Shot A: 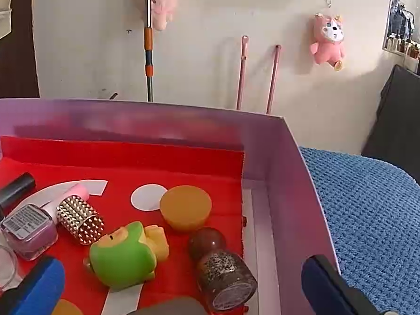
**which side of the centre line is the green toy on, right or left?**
Left.

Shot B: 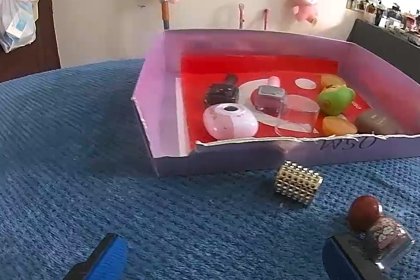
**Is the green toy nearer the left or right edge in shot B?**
Right.

